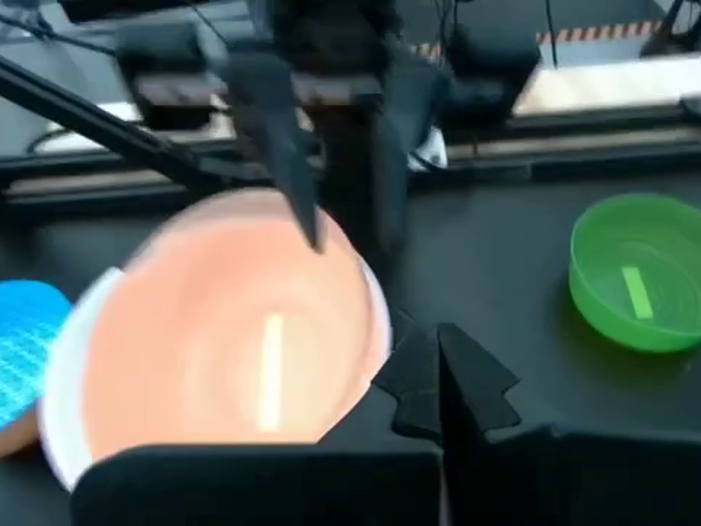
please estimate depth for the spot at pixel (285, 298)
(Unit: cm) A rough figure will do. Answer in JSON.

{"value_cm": 32}

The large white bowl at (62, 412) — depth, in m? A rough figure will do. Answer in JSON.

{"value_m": 0.24}

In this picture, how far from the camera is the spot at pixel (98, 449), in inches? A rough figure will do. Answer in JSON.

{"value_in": 9}

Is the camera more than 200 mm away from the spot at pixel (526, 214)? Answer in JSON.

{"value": true}

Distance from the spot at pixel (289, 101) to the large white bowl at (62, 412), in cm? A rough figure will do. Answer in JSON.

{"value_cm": 19}

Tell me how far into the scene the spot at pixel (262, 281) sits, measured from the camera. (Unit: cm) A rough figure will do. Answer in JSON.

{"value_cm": 32}

